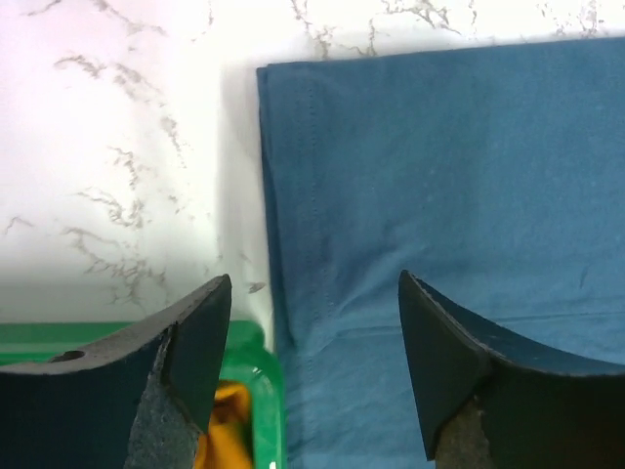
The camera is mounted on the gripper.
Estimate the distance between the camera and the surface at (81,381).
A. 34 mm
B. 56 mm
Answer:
B. 56 mm
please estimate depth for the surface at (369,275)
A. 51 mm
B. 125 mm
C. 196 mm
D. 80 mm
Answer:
C. 196 mm
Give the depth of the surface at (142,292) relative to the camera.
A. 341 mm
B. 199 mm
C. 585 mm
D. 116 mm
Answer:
B. 199 mm
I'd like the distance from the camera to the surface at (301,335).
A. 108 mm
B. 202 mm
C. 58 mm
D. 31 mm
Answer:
B. 202 mm
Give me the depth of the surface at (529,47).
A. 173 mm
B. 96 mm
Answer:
A. 173 mm
